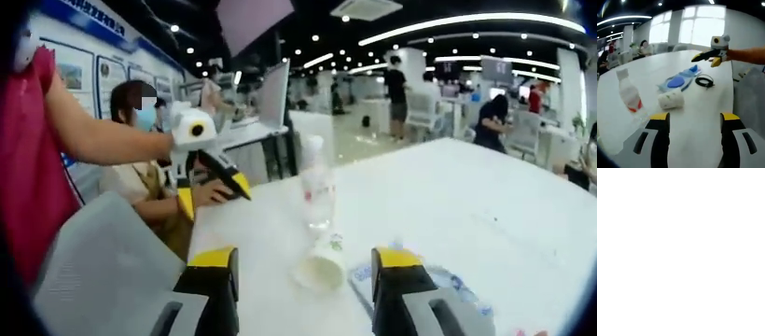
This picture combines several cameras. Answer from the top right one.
Q: What's the distance from my viewpoint to the blue packet seen at (679, 78)?
A: 44 centimeters
Q: Calculate the distance from the white table seen at (698, 112) to the blue packet seen at (679, 78).
A: 24 centimeters
Q: What's the depth to the paper cup seen at (671, 99)?
A: 24 centimeters
Q: Assess if the white table seen at (698, 112) is at a larger distance from the camera than the point at (672, 42).
A: No
Q: How far away from the viewer does the point at (663, 27) sit?
A: 284 centimeters
Q: Which is closer to the camera if you compare the point at (742, 44) and the point at (653, 126)?
A: The point at (653, 126)
Q: Less than 31 centimeters between the lens and the point at (700, 64)?
A: No
